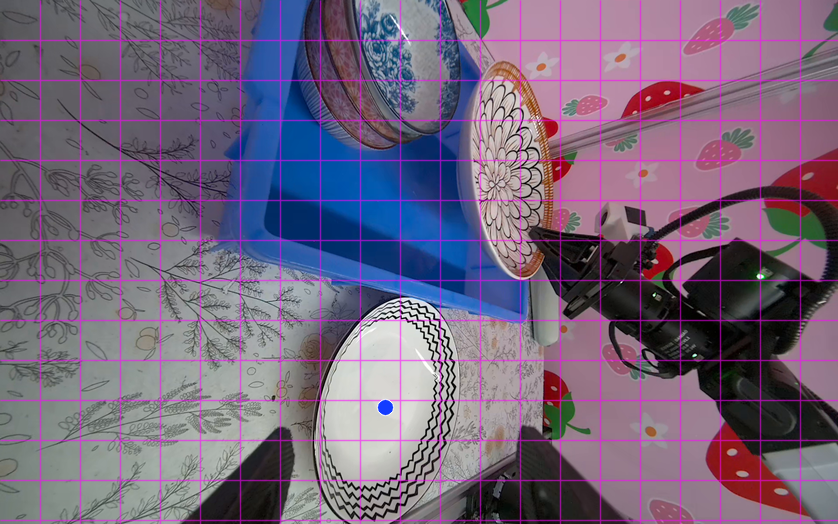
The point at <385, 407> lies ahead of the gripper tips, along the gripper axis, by 171 mm.
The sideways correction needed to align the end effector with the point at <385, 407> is 21 mm left.
